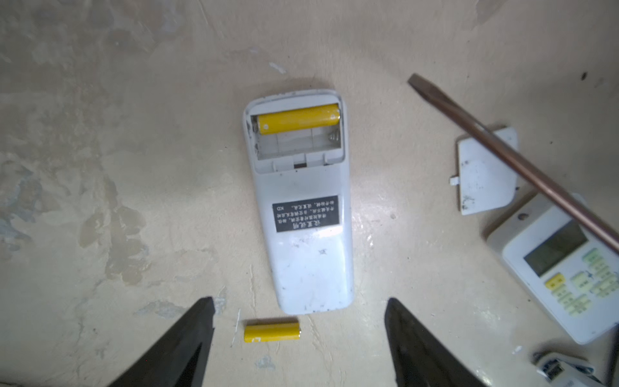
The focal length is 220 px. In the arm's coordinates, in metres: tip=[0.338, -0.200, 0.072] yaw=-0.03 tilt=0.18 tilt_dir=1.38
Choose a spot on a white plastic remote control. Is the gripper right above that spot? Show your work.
White plastic remote control: pixel (301, 234)
Where the gripper would land: (293, 254)
Gap right in the picture ≈ 0.005 m
Gap up in the picture ≈ 0.012 m
Picture right, in the arm's axes = (cos(yaw), sin(yaw)) = (cos(-0.03), sin(-0.03)) = (1.000, -0.030)
Picture up, in the arm's axes = (-sin(yaw), cos(yaw)) = (0.030, 1.000)
Move = gap right × picture right + gap up × picture up = 0.005 × (1.000, -0.030) + 0.012 × (0.030, 1.000) = (0.005, 0.012) m
Target = tip + move = (0.338, -0.200) + (0.005, 0.012) = (0.343, -0.188) m
Length of the move = √(0.005² + 0.012²) = 0.013 m
Lined up (within 0.02 m)? 0.013 < 0.02, so yes
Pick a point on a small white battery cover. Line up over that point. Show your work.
Small white battery cover: pixel (485, 171)
Where the gripper would land: (293, 254)
Gap right in the picture ≈ 0.120 m
Gap up in the picture ≈ 0.046 m
Picture right, in the arm's axes = (cos(yaw), sin(yaw)) = (cos(-0.03), sin(-0.03)) = (1.000, -0.030)
Picture up, in the arm's axes = (-sin(yaw), cos(yaw)) = (0.030, 1.000)
Move = gap right × picture right + gap up × picture up = 0.120 × (1.000, -0.030) + 0.046 × (0.030, 1.000) = (0.121, 0.042) m
Target = tip + move = (0.338, -0.200) + (0.121, 0.042) = (0.459, -0.158) m
Length of the move = √(0.121² + 0.042²) = 0.128 m
Lined up before moving (within 0.02 m)? 0.128 ≥ 0.02, so no
